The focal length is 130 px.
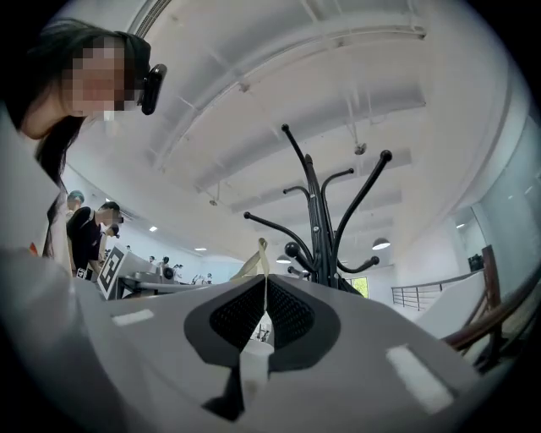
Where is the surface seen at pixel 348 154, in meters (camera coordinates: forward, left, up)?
(2.273, -1.680, 1.235)

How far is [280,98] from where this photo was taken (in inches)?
62.20

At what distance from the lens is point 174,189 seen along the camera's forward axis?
3187 mm

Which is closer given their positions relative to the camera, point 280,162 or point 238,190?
point 280,162

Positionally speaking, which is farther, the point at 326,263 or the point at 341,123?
the point at 341,123

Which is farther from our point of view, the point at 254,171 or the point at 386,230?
the point at 386,230

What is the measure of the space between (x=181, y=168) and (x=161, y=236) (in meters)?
3.42

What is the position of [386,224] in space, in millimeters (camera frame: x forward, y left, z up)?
(3575, -4212, -393)

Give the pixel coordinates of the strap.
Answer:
(256, 257)

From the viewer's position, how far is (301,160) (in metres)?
0.36

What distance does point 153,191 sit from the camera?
2763mm

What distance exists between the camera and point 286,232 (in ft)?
1.06

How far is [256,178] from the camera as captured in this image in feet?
10.15

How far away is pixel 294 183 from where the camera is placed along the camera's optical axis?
3157 millimetres

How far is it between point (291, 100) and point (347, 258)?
6544mm

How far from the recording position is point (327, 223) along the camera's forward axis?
0.964 feet

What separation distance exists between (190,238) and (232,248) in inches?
60.81

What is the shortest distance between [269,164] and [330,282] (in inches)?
109.84
